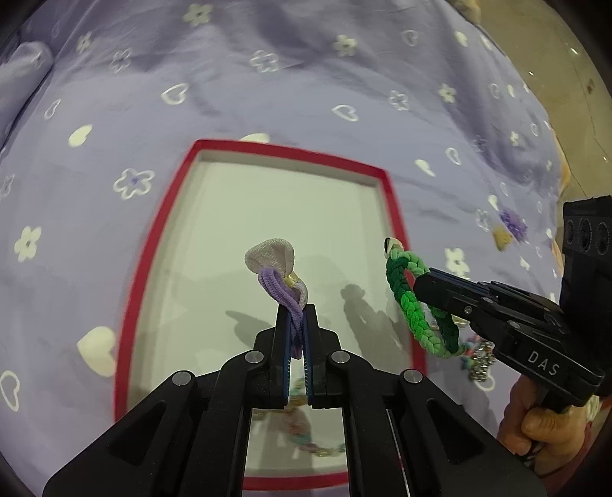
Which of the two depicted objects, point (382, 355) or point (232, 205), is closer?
point (382, 355)

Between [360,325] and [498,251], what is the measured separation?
0.315 metres

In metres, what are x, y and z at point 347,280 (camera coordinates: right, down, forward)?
(0.045, 0.025, 0.198)

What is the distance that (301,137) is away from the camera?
26.3 cm

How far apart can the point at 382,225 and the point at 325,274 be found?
90 mm

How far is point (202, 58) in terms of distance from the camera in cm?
23.1

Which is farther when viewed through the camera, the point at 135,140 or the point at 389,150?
the point at 389,150

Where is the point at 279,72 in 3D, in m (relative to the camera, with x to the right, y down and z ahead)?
(-0.024, -0.267, 0.276)

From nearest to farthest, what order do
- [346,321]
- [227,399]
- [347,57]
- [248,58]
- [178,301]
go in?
[227,399]
[178,301]
[346,321]
[248,58]
[347,57]

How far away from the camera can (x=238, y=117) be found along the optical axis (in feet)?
0.826

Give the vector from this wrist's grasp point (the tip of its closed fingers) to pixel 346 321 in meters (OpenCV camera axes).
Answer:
(0.041, 0.021, 0.049)

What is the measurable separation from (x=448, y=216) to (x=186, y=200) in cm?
31.9

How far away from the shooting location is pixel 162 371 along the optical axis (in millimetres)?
131

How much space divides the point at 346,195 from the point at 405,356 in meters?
0.171

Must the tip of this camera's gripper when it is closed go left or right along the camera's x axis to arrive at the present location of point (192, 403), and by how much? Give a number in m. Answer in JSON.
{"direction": "left", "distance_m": 0.033}

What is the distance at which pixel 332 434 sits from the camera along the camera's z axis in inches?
5.18

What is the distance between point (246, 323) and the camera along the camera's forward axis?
164 millimetres

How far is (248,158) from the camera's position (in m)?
0.232

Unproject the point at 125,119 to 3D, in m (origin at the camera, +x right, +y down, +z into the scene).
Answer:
(-0.215, -0.168, 0.205)

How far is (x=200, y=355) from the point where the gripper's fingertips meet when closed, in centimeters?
7.7

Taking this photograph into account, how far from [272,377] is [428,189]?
31.3 cm

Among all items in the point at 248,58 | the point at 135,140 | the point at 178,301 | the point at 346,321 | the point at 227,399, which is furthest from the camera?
the point at 248,58

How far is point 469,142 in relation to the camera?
385 mm

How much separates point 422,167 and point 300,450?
369 millimetres

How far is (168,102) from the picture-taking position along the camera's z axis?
230 mm

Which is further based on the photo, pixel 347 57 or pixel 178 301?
pixel 347 57

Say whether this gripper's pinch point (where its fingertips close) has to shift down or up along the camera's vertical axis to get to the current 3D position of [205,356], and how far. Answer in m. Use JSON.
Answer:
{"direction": "down", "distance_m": 0.038}
